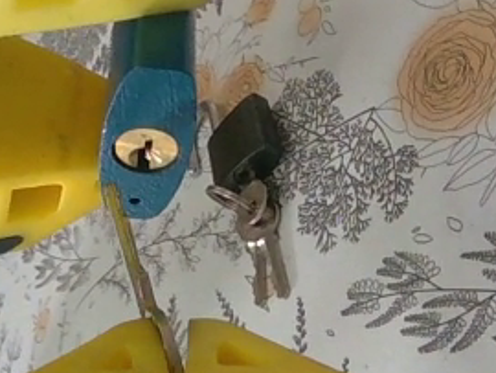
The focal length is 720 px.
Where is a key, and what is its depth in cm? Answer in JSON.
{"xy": [247, 142], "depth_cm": 25.8}
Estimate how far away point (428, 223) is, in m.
0.193
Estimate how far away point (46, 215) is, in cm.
14.1
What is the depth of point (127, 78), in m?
0.106
